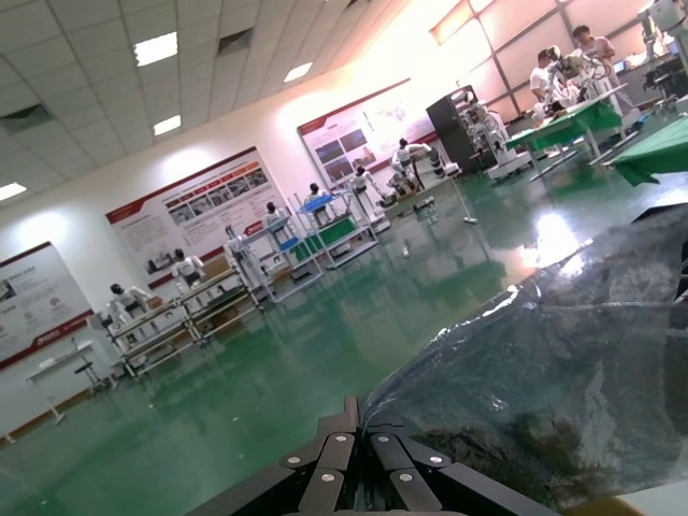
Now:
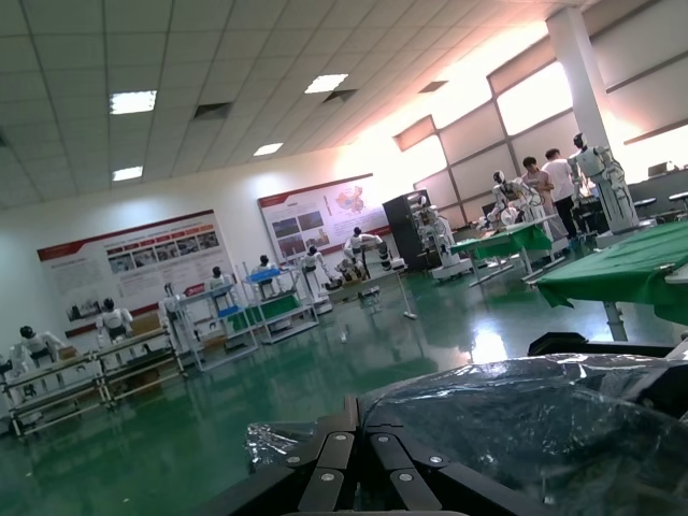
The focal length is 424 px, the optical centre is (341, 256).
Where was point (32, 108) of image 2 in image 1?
[65, 75]
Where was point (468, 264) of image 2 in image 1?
[526, 158]
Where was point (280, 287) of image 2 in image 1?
[334, 212]
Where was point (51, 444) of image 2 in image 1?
[160, 381]
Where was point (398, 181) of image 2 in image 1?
[439, 80]
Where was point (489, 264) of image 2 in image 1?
[550, 154]
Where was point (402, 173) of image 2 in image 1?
[443, 71]
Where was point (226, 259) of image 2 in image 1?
[277, 194]
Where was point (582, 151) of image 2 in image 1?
[654, 1]
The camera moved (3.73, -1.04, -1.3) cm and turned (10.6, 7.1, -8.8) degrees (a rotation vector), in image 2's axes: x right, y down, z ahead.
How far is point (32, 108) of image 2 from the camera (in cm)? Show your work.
Same point in image 1: (65, 75)
Lens distortion: small
Corrected for the turn = (65, 75) rotated by (-10.6, -7.1, 8.8) degrees = (34, 107)
Parallax in x = 34 - 32 = 2 px, too small to triangulate
Depth by eye: about 426.7 cm
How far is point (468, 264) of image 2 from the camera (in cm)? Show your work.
Same point in image 1: (526, 158)
Lens distortion: small
Corrected for the turn = (526, 158) rotated by (-10.6, -7.1, 8.8) degrees = (470, 264)
Parallax in x = 470 - 468 = 2 px, too small to triangulate
Depth by eye: about 656.6 cm
